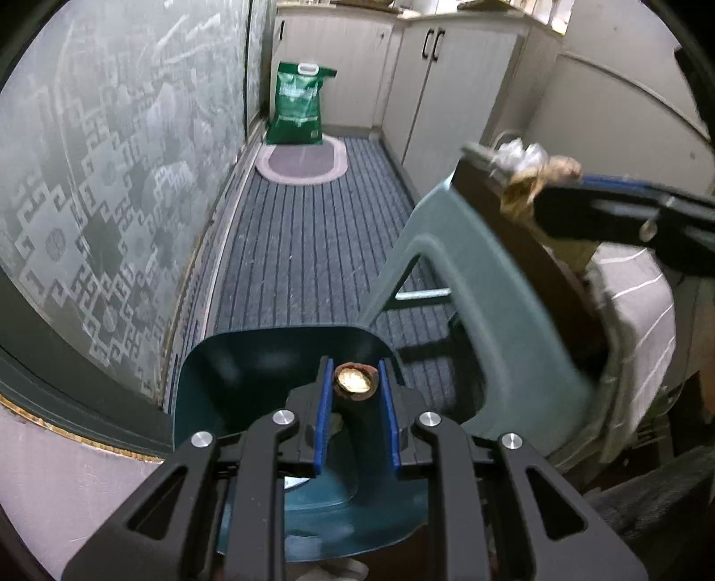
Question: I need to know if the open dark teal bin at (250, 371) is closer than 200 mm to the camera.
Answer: no

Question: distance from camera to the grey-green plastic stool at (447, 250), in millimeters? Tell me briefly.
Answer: 223 mm, roughly.

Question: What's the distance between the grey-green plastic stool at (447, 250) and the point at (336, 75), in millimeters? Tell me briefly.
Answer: It's about 1266 mm.

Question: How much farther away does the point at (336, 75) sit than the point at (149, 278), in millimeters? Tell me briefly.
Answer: Around 671 mm deeper.

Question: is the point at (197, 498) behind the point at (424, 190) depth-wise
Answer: no

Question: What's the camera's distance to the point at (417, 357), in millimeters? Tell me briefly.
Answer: Approximately 586 mm.

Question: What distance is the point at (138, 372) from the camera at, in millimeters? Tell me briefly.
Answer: The depth is 266 mm.

